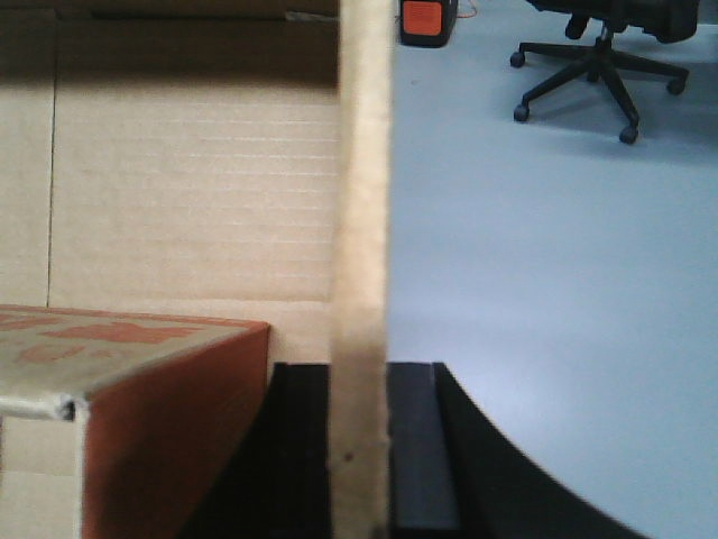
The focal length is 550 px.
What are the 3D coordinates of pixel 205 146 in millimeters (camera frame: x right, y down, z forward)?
(-74, -51, 269)

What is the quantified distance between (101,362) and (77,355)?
17 millimetres

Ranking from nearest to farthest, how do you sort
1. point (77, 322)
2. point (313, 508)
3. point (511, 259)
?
point (313, 508) → point (77, 322) → point (511, 259)

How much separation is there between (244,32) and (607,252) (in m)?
1.049

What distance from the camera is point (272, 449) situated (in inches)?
3.36

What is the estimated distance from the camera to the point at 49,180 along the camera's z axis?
0.901 ft

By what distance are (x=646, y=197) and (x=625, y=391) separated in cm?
44.6

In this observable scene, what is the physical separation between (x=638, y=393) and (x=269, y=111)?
1043mm

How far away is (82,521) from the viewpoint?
16.0cm

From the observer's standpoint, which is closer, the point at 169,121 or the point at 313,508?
the point at 313,508

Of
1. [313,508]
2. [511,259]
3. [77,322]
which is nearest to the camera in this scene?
[313,508]

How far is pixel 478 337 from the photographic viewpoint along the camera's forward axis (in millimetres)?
1182

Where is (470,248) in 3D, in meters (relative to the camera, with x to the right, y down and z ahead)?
(0.243, -0.007, 1.224)

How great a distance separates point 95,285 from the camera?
0.885 feet

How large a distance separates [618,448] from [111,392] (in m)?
1.150

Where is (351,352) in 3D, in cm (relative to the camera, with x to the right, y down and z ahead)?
(-0.1, 1.5, 8.5)

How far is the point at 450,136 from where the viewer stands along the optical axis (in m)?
1.352

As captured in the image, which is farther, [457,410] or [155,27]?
[155,27]

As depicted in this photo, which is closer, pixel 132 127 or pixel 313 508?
pixel 313 508

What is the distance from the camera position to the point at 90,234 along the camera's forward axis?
270 millimetres

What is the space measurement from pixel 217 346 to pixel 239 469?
0.508ft

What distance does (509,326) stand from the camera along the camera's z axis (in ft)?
3.786

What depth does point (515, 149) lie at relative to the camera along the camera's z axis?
4.163ft
